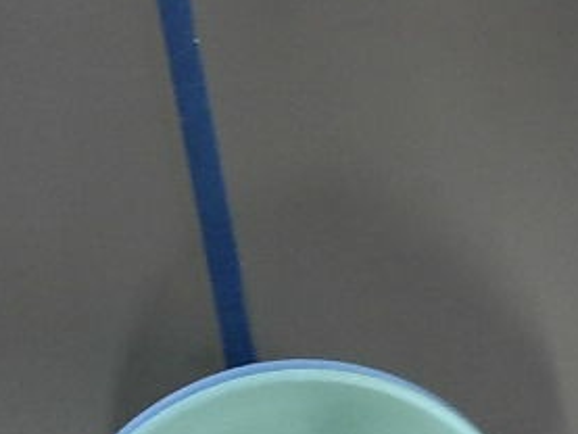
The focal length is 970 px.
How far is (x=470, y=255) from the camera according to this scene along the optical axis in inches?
12.01

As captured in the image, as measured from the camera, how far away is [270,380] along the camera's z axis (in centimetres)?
24.9

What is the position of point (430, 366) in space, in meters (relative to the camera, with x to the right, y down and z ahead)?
(0.045, 0.047, 0.306)

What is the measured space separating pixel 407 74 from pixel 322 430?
0.366 ft

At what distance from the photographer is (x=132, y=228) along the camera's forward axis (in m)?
0.295

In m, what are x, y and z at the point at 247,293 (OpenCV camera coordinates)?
(-0.013, 0.024, 0.300)

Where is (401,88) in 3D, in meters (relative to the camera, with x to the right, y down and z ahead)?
(0.035, -0.039, 0.300)

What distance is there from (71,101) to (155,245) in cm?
5.0

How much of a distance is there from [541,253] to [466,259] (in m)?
0.024

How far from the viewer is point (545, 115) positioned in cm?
30.4

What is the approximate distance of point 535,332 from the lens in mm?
308

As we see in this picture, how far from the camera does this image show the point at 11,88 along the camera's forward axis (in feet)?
0.952

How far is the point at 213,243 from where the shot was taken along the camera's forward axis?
0.978 feet

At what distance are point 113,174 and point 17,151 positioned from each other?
0.095 feet

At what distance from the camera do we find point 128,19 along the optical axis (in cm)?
29.2

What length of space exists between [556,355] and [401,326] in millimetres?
51

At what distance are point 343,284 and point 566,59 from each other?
99 mm

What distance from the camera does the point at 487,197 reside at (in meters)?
0.304
